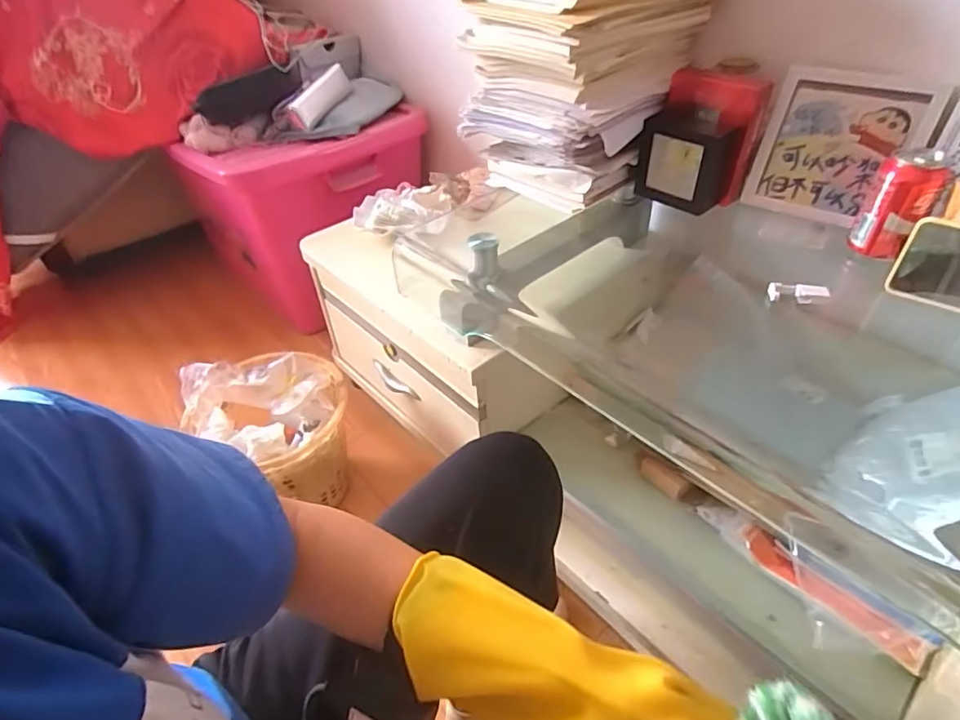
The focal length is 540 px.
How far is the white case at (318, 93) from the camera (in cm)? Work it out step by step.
Edges: (291, 125), (346, 75)
Actual size ≈ 17.1 cm
Size in pixels = √((346 − 291)² + (125 − 75)²) = 74 px
Depth = focal length × actual size ÷ size in pixels = 540 × 17.1 ÷ 74 = 124.8 cm
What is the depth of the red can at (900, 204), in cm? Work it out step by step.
Edges: (931, 149), (863, 256)
Actual size ≈ 14.2 cm
Size in pixels = √((931 − 863)² + (256 − 149)²) = 127 px
Depth = focal length × actual size ÷ size in pixels = 540 × 14.2 ÷ 127 = 60.4 cm
